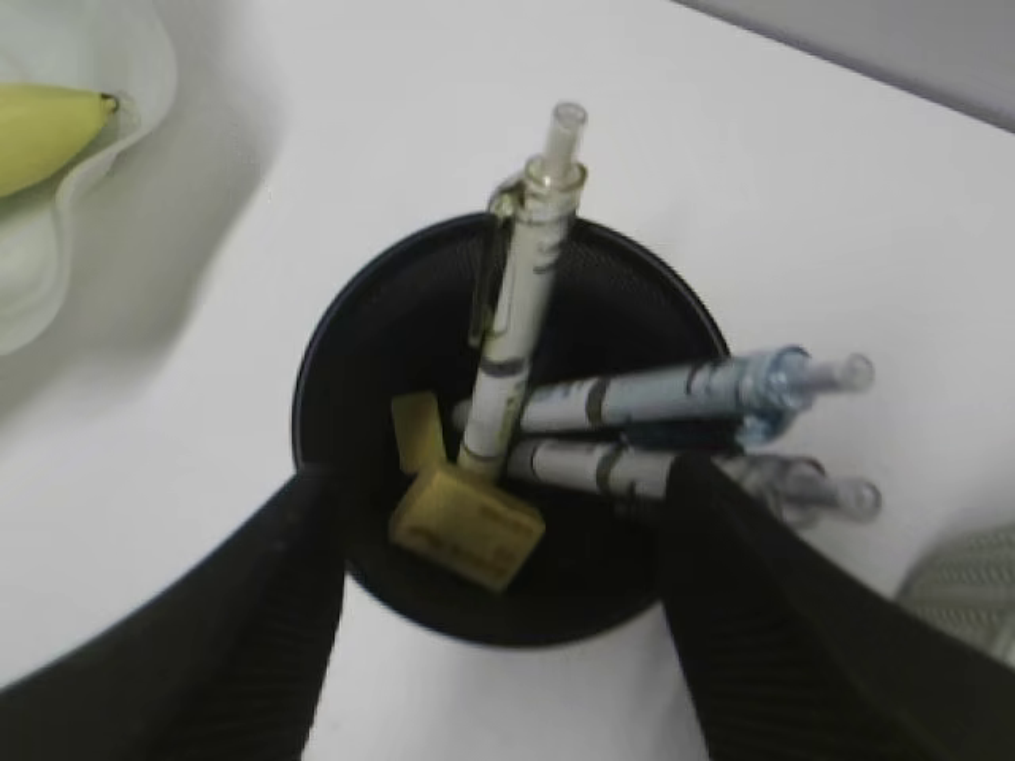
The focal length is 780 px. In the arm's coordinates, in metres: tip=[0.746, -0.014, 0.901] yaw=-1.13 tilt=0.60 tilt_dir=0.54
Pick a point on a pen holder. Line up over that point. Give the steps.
Pen holder: pixel (392, 333)
Going straight down, the gripper lands at: (516, 503)
Gap right in the picture ≈ -0.028 m
Gap up in the picture ≈ 0.040 m
Picture right, in the arm's axes = (cos(yaw), sin(yaw)) = (cos(-1.13), sin(-1.13)) = (0.427, -0.904)
Picture up, in the arm's axes = (-sin(yaw), cos(yaw)) = (0.904, 0.427)
Move = gap right · picture right + gap up · picture up = -0.028 · (0.427, -0.904) + 0.040 · (0.904, 0.427) = (0.024, 0.042) m
New position = tip + move = (0.746, -0.014) + (0.024, 0.042) = (0.770, 0.028) m
Distance to move = √(0.024² + 0.042²) = 0.048 m
Lined up before the move (within 0.02 m)? 0.048 ≥ 0.02, so no
